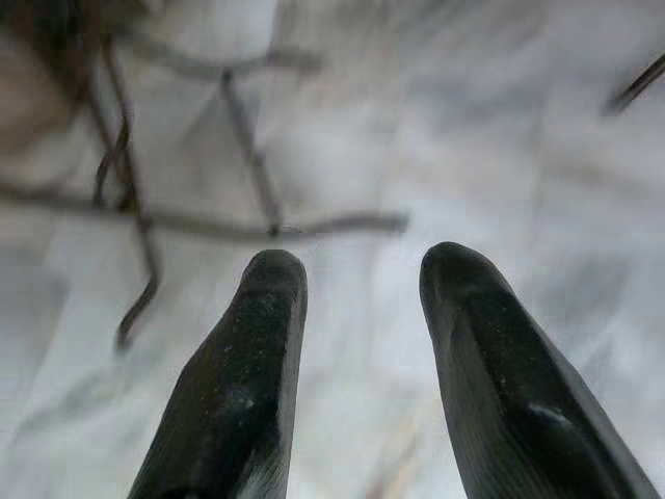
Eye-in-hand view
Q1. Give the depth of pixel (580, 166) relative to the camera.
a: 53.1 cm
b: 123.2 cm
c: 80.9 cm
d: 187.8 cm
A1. c

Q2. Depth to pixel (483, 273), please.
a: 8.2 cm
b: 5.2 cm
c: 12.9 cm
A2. a

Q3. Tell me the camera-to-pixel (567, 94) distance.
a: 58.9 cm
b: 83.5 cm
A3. b

